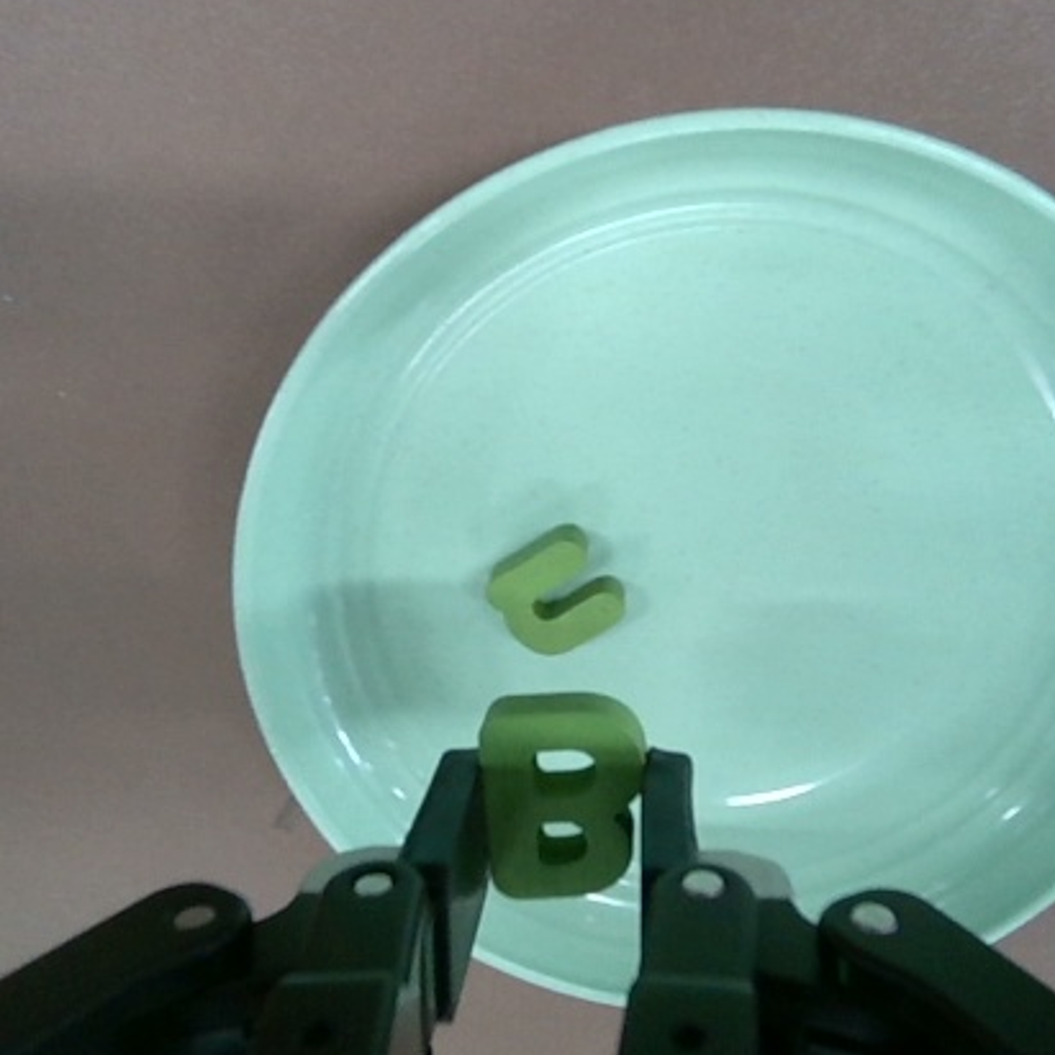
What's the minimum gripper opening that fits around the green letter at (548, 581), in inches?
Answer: 0.8 in
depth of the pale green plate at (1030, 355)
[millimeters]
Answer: 197 mm
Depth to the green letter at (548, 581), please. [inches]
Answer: 8.2 in
